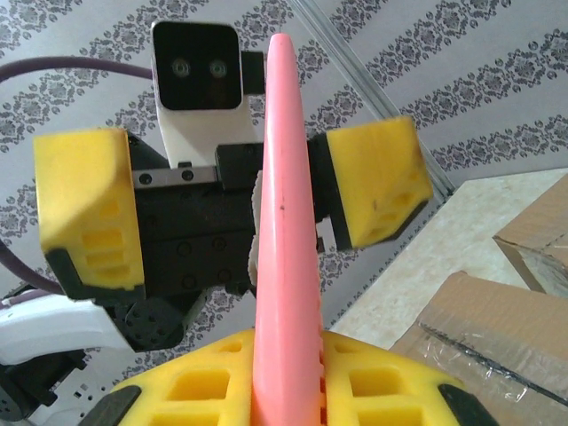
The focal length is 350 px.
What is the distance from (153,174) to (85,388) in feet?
1.253

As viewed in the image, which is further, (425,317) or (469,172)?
(469,172)

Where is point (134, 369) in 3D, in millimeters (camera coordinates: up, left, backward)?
(-323, 317, -732)

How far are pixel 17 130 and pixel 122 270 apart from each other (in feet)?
2.482

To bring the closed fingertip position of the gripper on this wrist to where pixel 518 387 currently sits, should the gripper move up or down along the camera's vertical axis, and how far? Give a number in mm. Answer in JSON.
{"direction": "down", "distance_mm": 75}

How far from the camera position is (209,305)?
30.53 inches

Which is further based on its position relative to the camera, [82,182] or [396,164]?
[396,164]

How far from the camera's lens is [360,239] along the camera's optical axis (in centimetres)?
15.5

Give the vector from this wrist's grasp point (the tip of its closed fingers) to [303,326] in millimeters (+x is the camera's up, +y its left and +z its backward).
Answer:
(13, -3, 23)

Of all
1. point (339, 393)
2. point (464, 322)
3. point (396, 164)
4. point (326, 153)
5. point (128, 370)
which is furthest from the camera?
point (128, 370)

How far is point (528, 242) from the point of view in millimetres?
315

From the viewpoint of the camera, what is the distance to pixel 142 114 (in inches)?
29.03

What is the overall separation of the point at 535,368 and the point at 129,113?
773 mm

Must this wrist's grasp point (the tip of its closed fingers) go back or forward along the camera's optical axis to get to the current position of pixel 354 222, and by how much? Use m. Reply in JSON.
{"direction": "forward", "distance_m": 0.062}

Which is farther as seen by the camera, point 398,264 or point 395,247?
point 395,247

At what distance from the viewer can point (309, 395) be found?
0.063 m

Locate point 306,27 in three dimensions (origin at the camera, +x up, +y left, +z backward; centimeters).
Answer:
(45.5, -5.4, -83.2)

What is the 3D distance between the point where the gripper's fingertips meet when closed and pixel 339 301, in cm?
79.7

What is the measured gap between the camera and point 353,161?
0.488ft

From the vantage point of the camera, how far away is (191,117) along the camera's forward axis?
0.178 meters

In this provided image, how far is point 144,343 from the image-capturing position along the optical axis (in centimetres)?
27.8

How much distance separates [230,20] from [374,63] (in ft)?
1.136

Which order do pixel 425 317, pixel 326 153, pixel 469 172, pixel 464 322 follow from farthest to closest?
pixel 469 172 > pixel 425 317 > pixel 464 322 > pixel 326 153

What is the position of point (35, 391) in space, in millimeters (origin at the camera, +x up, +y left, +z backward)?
(-189, 269, -374)

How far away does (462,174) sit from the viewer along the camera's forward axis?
2.800 ft

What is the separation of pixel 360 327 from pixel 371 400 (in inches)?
26.50

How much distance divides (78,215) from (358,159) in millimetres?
104
